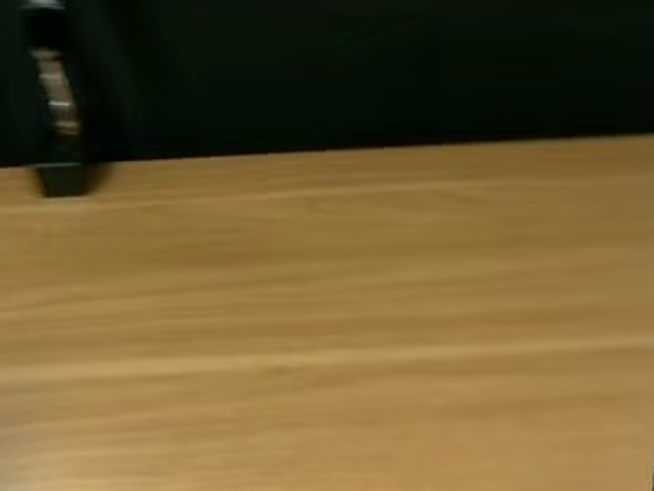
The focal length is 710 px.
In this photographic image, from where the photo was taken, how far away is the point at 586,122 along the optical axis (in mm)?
723

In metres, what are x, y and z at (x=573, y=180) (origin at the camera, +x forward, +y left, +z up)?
(0.592, -0.207, 0.055)

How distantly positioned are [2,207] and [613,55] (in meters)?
0.581

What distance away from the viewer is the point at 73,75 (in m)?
0.676

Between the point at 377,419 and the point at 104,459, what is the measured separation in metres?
0.161

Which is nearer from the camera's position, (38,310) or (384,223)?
(38,310)

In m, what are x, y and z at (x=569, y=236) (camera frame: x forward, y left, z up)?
(0.540, -0.185, 0.007)

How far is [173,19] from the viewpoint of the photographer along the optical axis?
2.153 feet

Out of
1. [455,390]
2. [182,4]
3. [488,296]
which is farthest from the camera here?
[182,4]

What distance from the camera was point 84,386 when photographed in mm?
454

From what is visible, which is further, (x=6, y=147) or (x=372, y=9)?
(x=6, y=147)

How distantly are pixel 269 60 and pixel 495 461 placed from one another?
1.435ft

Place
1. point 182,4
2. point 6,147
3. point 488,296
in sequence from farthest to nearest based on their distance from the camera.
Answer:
point 6,147 > point 182,4 > point 488,296

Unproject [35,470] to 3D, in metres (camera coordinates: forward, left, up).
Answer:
(0.411, 0.168, -0.130)

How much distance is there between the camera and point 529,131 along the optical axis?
730mm

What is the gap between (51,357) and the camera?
1.546 feet

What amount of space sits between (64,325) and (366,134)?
0.373 metres

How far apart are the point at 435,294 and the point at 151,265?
213mm

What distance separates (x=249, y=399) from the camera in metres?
0.443

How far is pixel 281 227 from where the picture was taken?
561 millimetres

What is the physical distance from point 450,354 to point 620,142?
0.298 m

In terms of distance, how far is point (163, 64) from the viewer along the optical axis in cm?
68.6

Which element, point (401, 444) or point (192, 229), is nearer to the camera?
point (401, 444)
